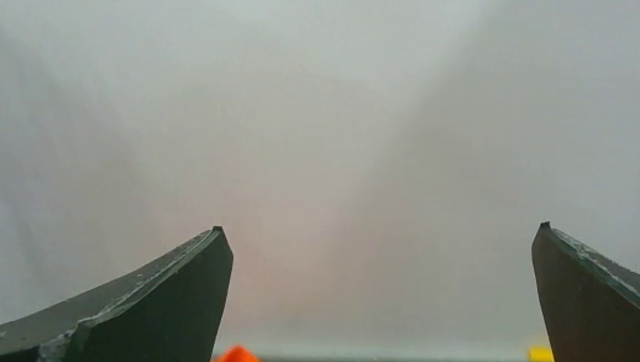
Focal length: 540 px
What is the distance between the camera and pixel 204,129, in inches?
30.1
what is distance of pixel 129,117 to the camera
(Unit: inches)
30.6
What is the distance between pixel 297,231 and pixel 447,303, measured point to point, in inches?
10.0
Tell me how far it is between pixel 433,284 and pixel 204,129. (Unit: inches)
15.8
